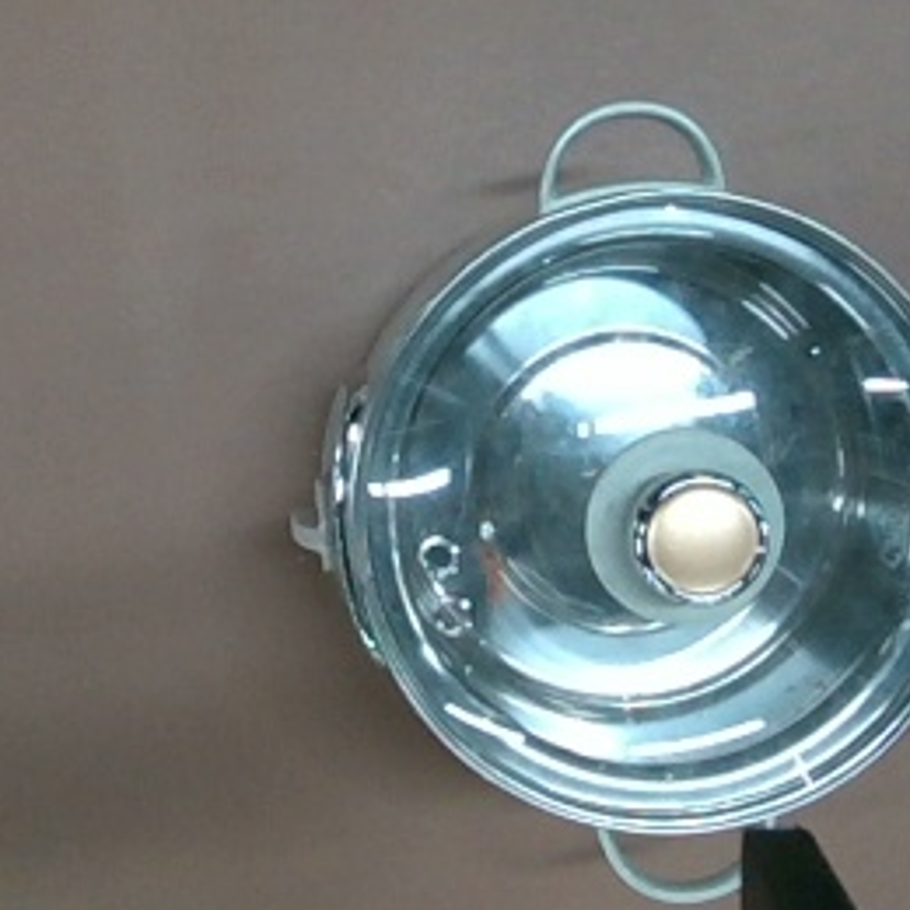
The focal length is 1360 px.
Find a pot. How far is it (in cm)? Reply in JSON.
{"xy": [652, 516], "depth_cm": 45.7}
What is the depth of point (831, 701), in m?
0.534
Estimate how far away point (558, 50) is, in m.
0.633
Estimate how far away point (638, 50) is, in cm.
63.4
